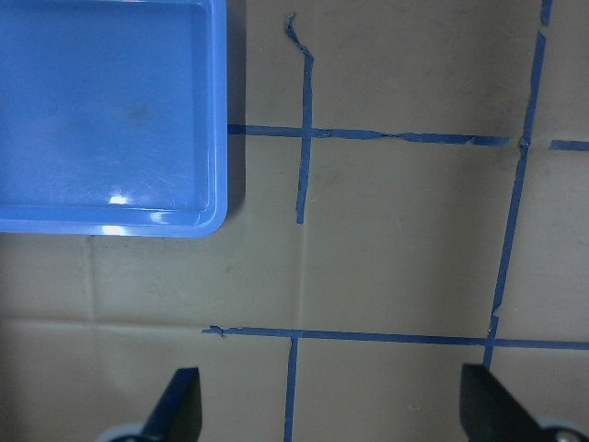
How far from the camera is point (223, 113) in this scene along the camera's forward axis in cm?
42.8

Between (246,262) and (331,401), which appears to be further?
(331,401)

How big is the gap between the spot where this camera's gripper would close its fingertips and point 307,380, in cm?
40.1

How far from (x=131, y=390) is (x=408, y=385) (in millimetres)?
350

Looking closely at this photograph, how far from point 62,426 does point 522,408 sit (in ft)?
2.024

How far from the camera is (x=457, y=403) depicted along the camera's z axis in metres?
0.541

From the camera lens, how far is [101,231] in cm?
46.2

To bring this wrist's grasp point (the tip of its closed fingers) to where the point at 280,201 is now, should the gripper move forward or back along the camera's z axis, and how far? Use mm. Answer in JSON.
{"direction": "forward", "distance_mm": 320}

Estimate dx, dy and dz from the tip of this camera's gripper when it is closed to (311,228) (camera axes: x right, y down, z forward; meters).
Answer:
(0.005, -0.049, 0.328)

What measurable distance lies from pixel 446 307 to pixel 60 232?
44.6cm

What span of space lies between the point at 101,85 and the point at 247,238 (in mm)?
226

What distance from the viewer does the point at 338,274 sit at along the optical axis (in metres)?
0.501

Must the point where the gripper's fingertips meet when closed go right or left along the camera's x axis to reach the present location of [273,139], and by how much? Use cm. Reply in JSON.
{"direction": "left", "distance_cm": 3.6}

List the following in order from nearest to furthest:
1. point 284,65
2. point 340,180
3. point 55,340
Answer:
1. point 284,65
2. point 340,180
3. point 55,340

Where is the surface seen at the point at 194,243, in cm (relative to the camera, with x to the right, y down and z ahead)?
(-11.8, 2.6, 49.6)

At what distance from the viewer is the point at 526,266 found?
0.496 m

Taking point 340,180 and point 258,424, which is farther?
point 258,424

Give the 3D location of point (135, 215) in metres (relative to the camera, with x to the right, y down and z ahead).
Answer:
(-0.180, -0.007, 0.480)

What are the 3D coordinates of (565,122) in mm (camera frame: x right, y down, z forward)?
(288, -106, 457)

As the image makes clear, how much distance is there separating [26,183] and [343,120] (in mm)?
361

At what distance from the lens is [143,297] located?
513 millimetres

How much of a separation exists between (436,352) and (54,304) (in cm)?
46.8

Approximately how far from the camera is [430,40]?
438 mm

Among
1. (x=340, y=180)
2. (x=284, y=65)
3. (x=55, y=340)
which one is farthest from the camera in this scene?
(x=55, y=340)

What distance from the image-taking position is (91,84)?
45.3 centimetres

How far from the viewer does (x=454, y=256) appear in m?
0.494

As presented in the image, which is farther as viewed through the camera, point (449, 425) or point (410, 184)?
point (449, 425)
